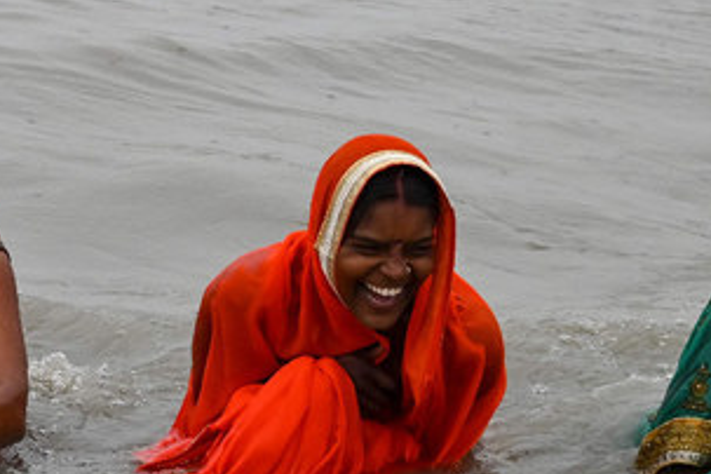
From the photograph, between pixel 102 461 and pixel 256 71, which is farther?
pixel 256 71

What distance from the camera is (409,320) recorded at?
486cm

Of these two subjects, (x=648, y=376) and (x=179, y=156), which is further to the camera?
(x=179, y=156)

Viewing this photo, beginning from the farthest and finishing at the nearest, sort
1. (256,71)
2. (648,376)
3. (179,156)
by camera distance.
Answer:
1. (256,71)
2. (179,156)
3. (648,376)

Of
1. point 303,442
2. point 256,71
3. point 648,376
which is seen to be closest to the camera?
point 303,442

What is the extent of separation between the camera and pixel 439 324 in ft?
15.5

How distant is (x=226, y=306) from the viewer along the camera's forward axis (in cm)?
485

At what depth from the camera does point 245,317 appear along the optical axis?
4.86 m

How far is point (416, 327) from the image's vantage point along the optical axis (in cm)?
478

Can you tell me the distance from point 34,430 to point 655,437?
176cm

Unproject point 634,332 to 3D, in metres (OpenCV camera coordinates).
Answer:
(0.95, 0.32, 6.30)

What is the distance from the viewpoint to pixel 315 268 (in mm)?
4778

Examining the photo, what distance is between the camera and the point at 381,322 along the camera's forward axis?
4754 mm

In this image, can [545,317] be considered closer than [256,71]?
Yes

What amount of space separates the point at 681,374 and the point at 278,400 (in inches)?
40.8

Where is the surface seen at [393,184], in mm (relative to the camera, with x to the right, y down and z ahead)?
(93, -130, 4574)

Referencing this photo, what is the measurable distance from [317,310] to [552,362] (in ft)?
4.78

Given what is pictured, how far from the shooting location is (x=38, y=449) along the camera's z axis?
200 inches

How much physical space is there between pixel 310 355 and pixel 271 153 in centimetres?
321

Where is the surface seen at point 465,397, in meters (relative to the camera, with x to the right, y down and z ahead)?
(0.29, 0.43, 4.91)

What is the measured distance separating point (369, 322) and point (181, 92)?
440 centimetres

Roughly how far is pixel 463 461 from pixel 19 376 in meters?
1.24

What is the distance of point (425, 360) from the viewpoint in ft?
15.5
